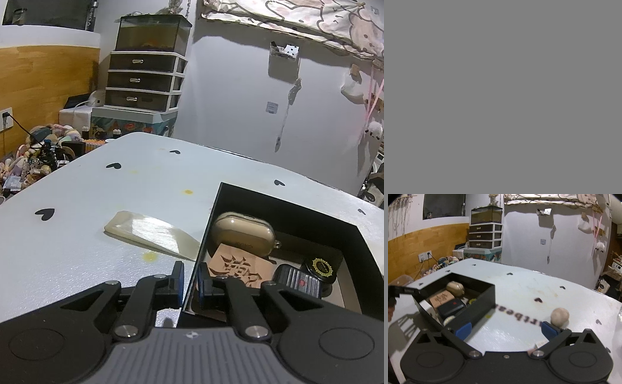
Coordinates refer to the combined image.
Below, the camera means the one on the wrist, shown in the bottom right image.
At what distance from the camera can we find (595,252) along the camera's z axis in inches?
27.88

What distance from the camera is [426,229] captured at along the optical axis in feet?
2.444

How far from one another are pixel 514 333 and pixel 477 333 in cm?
8.7

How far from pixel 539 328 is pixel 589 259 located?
0.978m

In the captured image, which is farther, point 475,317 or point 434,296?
point 434,296

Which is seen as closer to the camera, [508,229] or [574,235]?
[574,235]

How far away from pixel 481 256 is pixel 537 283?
2.512ft

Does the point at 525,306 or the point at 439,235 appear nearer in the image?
the point at 525,306

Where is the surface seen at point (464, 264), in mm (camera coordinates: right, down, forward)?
(-276, -199, 638)

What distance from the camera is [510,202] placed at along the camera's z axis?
824 mm

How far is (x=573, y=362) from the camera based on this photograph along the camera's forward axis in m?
0.042

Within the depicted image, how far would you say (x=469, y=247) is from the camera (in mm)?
1136

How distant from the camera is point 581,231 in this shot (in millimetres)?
700

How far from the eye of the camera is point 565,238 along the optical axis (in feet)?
2.686

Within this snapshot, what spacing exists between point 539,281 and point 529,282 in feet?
0.168

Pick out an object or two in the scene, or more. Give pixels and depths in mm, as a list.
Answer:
- tabletop (527, 296): 369 mm
- beige stone (560, 315): 253 mm
- black box (481, 296): 242 mm

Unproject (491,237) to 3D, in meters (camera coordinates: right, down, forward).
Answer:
(-0.162, -0.578, 0.972)

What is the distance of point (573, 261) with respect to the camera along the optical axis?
88.1 centimetres
